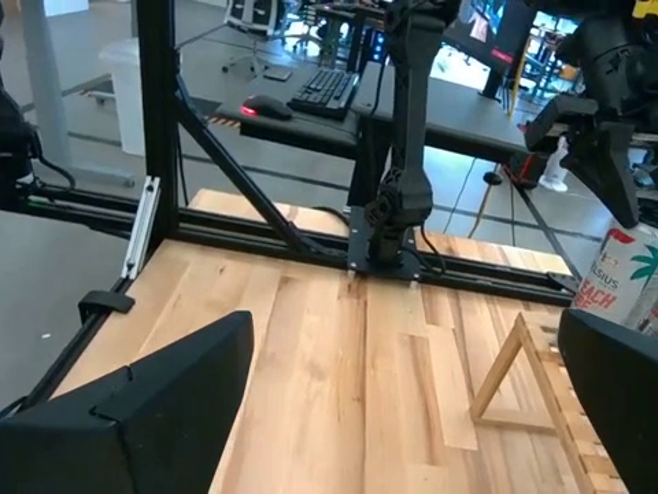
Find the distance between pixel (418, 30) and the camera.
23.3 inches.
Find the distance between pixel (224, 358) and the camera.
3.6 inches.
Find the distance between pixel (496, 158) and the camera.
41.9 inches.
Find the distance between pixel (54, 228) and the camera.
81.2 inches.
Find the distance between pixel (132, 265) and the camera.
26.0 inches.
